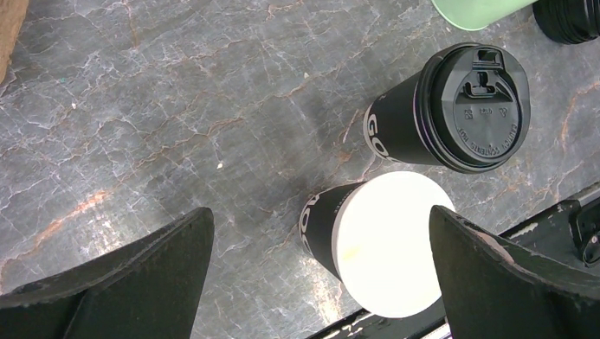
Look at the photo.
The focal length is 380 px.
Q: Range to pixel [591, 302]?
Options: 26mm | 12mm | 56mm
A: 56mm
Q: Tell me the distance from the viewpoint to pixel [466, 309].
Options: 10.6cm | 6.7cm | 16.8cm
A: 10.6cm
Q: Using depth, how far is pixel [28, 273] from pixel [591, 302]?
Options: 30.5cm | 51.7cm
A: 30.5cm
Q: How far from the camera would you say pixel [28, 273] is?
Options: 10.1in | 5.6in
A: 10.1in
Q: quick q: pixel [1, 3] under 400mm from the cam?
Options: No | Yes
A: Yes
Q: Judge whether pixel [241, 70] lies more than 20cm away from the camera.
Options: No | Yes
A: Yes
